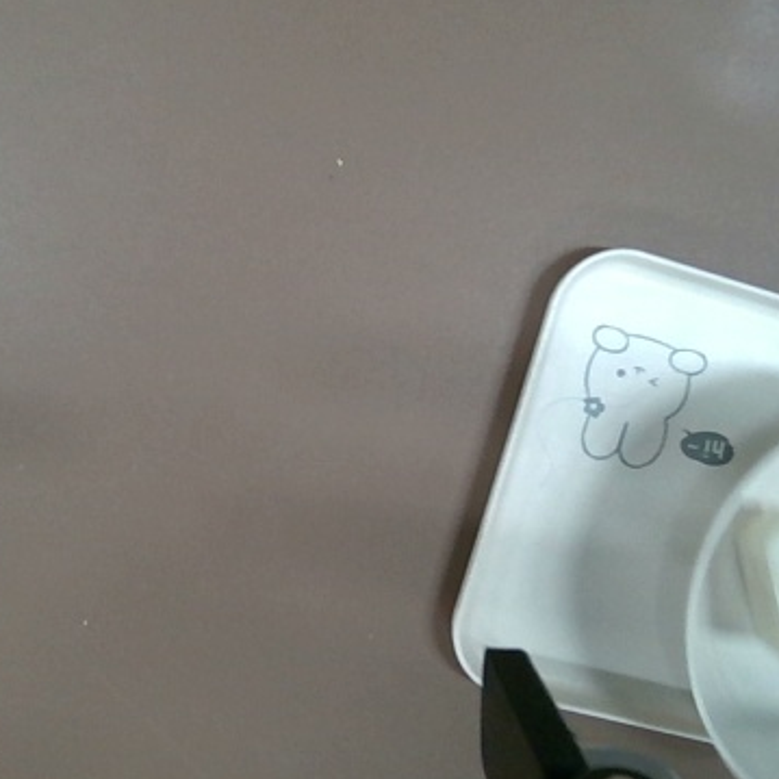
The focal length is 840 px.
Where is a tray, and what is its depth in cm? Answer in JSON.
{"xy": [673, 369], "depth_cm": 39.9}
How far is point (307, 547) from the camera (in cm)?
39.9
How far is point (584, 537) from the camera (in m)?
0.406
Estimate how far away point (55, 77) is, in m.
0.365
